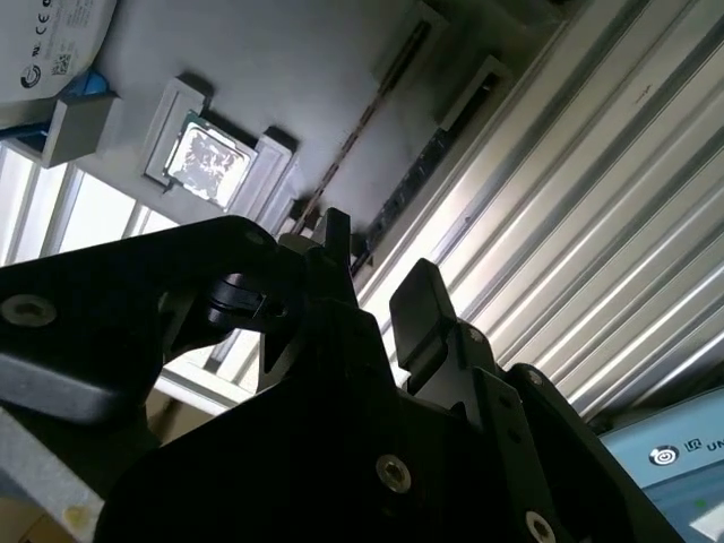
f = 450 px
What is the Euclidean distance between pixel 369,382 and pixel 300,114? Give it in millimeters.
Best guess: 171 mm.

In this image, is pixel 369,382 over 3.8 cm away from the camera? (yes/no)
Yes.

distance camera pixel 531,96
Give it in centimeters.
21.7 cm, roughly.

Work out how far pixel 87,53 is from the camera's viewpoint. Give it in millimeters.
195 mm or so.

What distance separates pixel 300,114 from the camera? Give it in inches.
8.5 in or so.

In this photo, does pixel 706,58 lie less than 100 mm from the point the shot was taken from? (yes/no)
No.

